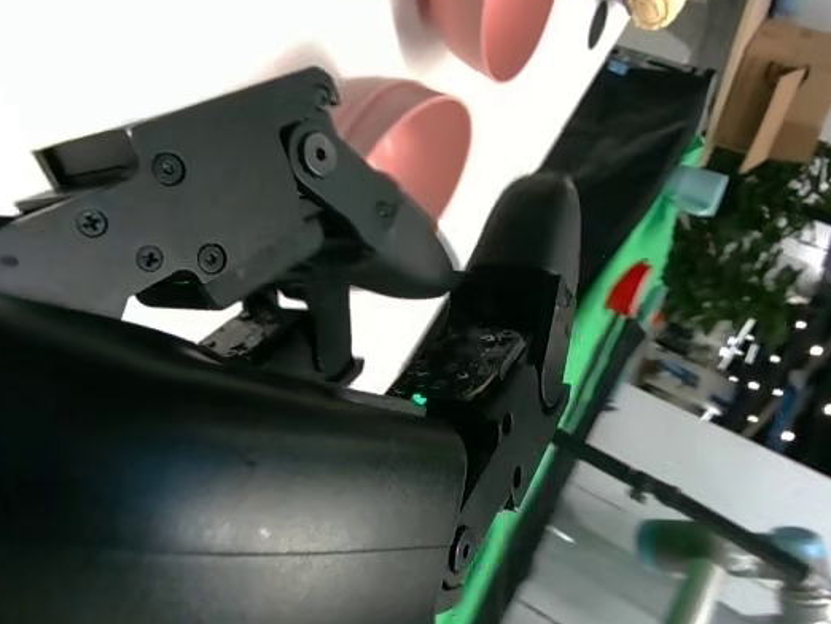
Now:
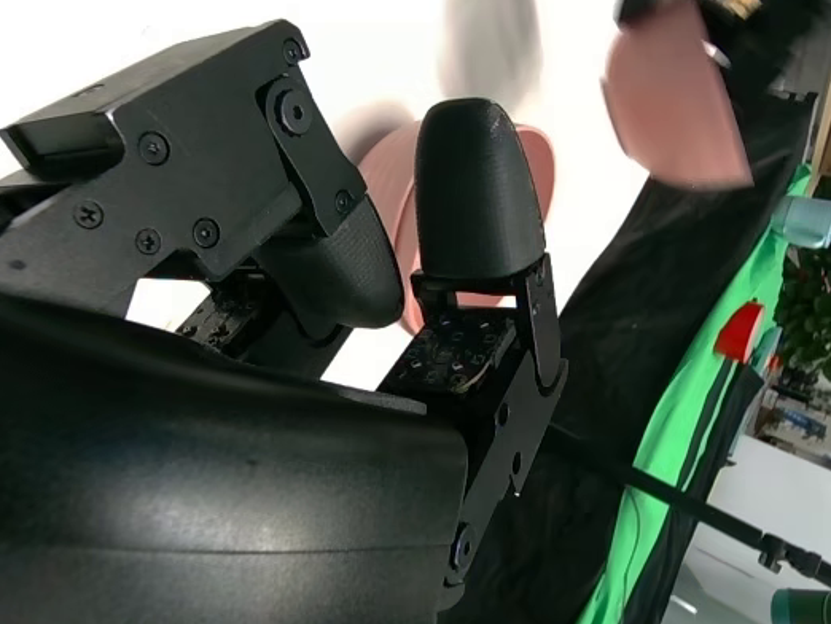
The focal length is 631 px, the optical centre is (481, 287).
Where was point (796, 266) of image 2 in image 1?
[686, 229]
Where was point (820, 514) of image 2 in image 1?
[686, 456]
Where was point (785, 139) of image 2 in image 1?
[682, 111]
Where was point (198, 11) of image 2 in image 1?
out of view
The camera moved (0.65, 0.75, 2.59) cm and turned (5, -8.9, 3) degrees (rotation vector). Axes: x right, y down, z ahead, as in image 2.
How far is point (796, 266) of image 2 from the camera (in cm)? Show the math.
Same point in image 1: (686, 229)
Lens distortion: small
Without the rotation = (686, 229) rotated by (-5, 8.9, -3) degrees = (798, 268)
Parallax in x = 798 − 796 = 2 px, too small to triangulate
Estimated depth ≈ 273.8 cm
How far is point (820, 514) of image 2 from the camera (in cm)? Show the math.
Same point in image 1: (686, 456)
Lens distortion: small
Without the rotation = (686, 456) rotated by (-5, 8.9, -3) degrees = (820, 516)
Parallax in y = 516 − 514 = 2 px, too small to triangulate
Estimated depth ≈ 152.8 cm
